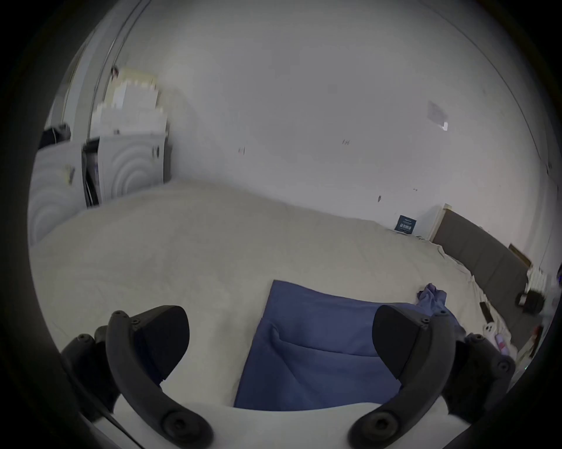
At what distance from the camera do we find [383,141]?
0.848 m

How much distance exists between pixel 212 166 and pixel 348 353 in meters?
1.241

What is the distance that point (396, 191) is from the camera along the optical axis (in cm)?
95.8

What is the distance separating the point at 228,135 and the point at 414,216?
1.460 meters

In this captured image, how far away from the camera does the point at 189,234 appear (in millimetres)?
483

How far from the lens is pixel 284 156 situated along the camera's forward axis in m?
0.992

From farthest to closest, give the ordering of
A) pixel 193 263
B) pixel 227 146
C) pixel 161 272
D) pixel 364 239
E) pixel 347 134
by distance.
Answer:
pixel 227 146
pixel 347 134
pixel 364 239
pixel 193 263
pixel 161 272

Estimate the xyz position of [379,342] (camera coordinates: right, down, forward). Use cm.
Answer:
(5.3, 6.3, 6.5)

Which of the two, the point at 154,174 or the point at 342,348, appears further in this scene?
the point at 154,174

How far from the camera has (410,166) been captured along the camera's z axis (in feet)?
2.852

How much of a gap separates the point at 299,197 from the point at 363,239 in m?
0.508

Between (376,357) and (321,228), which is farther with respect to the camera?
(321,228)

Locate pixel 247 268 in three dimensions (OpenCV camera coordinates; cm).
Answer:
(-8.9, 11.3, 41.9)

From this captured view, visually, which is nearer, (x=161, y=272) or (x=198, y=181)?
(x=161, y=272)

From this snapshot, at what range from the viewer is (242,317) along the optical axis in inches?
11.37

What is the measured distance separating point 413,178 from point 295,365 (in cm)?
126.1

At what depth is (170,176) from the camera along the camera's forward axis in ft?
3.772

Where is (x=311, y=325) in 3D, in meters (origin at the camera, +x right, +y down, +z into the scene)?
(0.061, 0.207, 0.297)

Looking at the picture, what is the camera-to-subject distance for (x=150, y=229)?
0.448 meters

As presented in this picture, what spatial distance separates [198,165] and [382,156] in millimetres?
1287

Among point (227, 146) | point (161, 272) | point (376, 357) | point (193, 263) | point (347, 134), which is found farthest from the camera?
point (227, 146)

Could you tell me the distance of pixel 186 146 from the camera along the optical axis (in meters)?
1.040

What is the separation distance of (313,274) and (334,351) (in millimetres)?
227
